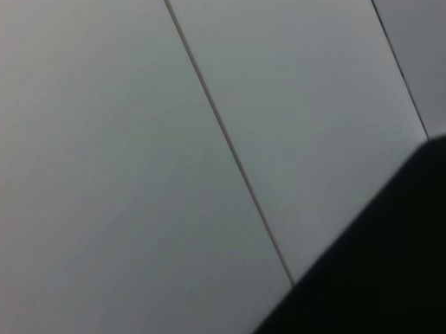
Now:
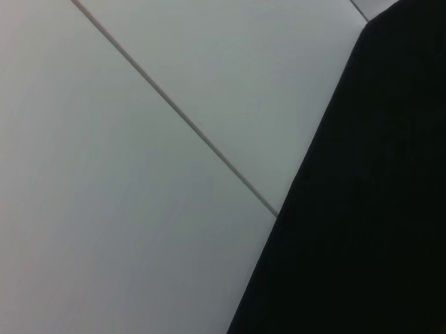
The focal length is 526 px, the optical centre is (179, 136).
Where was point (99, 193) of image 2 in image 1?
[147, 202]
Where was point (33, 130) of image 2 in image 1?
[111, 127]
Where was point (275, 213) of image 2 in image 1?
[292, 280]
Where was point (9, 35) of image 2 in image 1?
[119, 40]
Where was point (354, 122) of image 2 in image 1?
[391, 222]
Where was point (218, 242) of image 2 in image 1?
[235, 287]
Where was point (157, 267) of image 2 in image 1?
[175, 288]
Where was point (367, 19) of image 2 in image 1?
[428, 135]
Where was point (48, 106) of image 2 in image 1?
[130, 112]
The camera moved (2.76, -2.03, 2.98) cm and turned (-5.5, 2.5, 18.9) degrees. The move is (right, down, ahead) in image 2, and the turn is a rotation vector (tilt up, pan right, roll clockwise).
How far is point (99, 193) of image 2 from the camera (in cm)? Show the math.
Match in image 1: (147, 202)
Lens distortion: small
With the camera's turn undone = (147, 202) rotated by (5.5, -2.5, -18.9) degrees = (139, 163)
Disparity in x = 139 − 99 = 40 px
Pixels from centre = 139 − 179 = -40 px
Depth = (focal length × move right − pixels from centre × move ahead) / disparity = (526 × 2.76 − (-40) × 2.98) / 40 = (1451.76 − (-119.2)) / 40 = 1570.96 / 40 = 39.3 cm
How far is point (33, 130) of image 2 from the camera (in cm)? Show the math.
Match in image 1: (111, 127)
Lens distortion: small
With the camera's turn undone = (111, 127) rotated by (5.5, -2.5, -18.9) degrees = (80, 104)
Disparity in x = 80 − 33 = 47 px
Pixels from centre = 80 − 179 = -99 px
Depth = (focal length × move right − pixels from centre × move ahead) / disparity = (526 × 2.76 − (-99) × 2.98) / 47 = (1451.76 − (-295.02)) / 47 = 1746.78 / 47 = 37.2 cm
